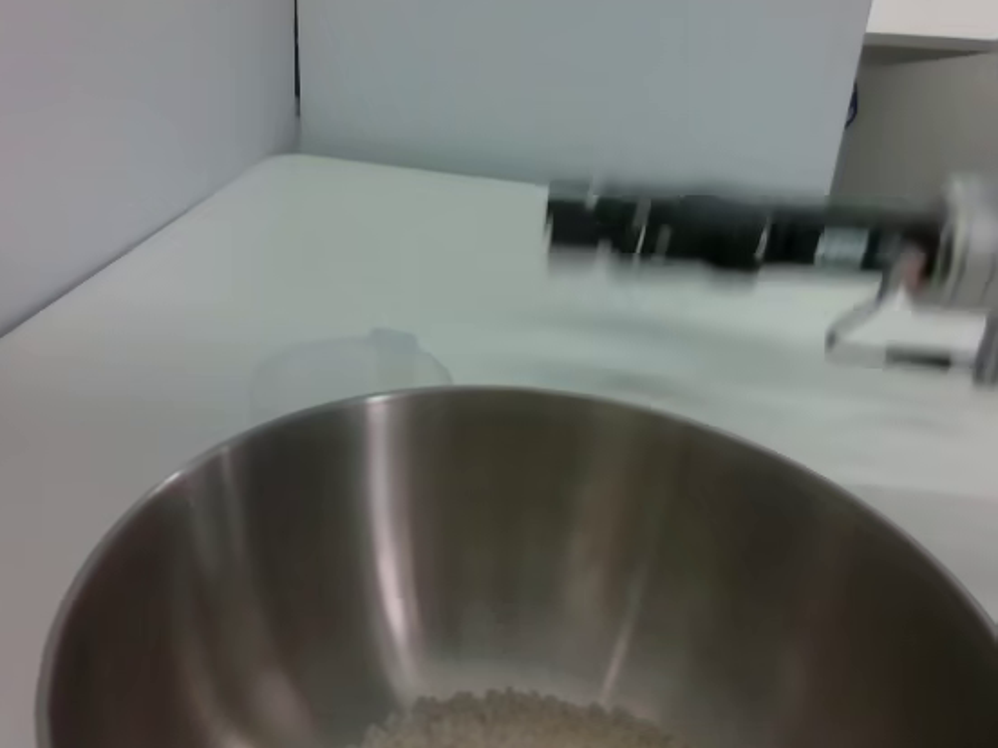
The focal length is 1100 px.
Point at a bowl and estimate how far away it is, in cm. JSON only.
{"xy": [373, 555], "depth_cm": 34.7}
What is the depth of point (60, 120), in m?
0.581
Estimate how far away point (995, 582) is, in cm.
41.5
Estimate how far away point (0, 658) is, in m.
0.370
